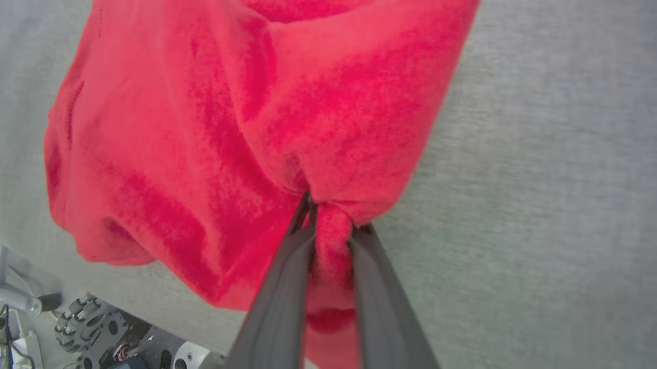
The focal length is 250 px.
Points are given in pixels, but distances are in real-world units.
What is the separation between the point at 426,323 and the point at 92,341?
623 mm

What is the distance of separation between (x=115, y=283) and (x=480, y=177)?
9.65 inches

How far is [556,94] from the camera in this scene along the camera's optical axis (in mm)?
103

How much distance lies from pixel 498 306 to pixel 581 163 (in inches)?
2.80

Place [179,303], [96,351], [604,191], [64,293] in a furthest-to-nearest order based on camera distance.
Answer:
[64,293], [96,351], [179,303], [604,191]

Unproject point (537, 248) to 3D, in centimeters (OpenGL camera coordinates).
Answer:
(9.1, -3.0, -10.4)

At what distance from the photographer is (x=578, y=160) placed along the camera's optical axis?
0.329 feet

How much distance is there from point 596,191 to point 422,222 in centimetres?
7.1

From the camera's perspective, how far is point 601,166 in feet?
0.322

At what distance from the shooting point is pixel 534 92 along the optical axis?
0.105 metres

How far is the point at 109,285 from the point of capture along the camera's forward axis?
0.179 metres

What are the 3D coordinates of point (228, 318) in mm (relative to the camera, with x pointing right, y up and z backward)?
(-59, -83, -146)

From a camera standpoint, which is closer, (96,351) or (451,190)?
(451,190)

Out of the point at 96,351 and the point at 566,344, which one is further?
the point at 96,351

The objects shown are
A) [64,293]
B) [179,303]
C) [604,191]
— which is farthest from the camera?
[64,293]

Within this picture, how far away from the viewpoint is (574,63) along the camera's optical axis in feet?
0.333

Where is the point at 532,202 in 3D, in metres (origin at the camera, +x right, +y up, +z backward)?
(0.088, -0.010, -0.105)

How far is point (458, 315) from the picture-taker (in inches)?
4.44

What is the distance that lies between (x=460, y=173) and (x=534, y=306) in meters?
0.066

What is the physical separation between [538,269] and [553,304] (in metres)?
0.017

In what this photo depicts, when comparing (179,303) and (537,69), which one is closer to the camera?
(537,69)

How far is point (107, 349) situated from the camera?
1.386ft

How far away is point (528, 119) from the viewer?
0.105 m
